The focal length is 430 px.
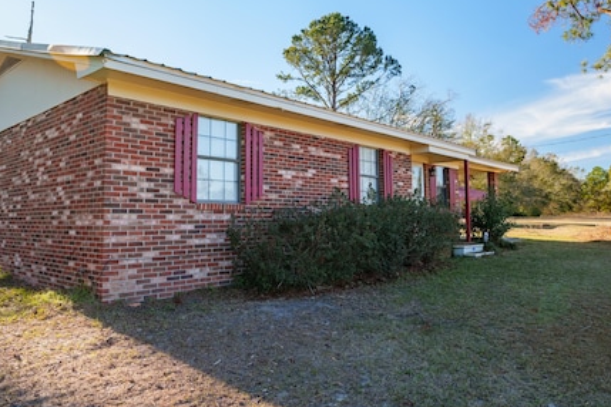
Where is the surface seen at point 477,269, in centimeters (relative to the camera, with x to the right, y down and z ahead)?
(329, 125, 820)

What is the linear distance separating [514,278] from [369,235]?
274cm

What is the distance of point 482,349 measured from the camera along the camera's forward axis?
388 centimetres

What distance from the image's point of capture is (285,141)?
297 inches

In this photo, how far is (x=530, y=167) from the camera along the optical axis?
34.0 meters

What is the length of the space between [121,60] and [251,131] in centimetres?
237

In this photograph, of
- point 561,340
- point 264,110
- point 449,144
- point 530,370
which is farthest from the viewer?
point 449,144

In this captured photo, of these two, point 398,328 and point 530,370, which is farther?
point 398,328

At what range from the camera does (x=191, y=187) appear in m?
6.12

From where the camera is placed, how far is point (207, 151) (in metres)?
6.46

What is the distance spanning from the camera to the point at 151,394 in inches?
120

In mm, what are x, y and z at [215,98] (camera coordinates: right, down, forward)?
(-1355, -1592, 6340)

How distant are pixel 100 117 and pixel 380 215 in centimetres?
445

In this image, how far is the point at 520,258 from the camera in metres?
9.60

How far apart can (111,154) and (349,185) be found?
4840 millimetres

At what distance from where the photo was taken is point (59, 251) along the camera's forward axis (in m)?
6.25

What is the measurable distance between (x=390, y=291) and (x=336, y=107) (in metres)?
18.2

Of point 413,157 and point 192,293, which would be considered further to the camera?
point 413,157

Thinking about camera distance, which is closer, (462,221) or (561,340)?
(561,340)

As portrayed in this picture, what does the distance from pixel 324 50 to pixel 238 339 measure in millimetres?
20885

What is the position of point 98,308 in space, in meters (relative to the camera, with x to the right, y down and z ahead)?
(-2.45, 1.23, 5.15)

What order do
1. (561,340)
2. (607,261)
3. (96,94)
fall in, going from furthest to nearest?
1. (607,261)
2. (96,94)
3. (561,340)

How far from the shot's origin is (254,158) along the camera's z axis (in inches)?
273
